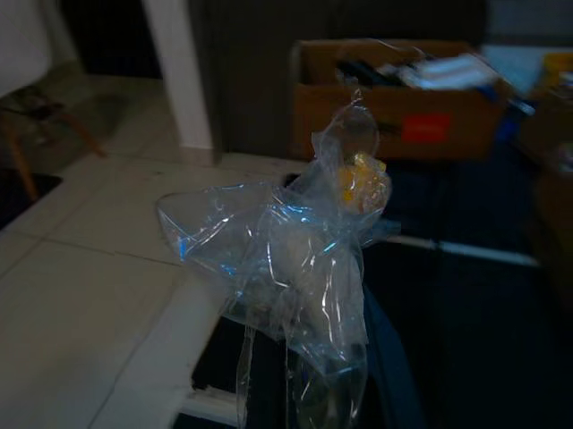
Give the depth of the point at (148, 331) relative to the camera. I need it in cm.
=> 96.0
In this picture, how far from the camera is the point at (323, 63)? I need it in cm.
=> 98.0
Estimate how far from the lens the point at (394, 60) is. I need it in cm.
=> 95.0
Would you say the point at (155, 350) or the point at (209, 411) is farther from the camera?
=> point at (155, 350)
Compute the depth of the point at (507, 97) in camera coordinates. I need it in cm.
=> 71.4
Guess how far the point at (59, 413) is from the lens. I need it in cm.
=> 83.2
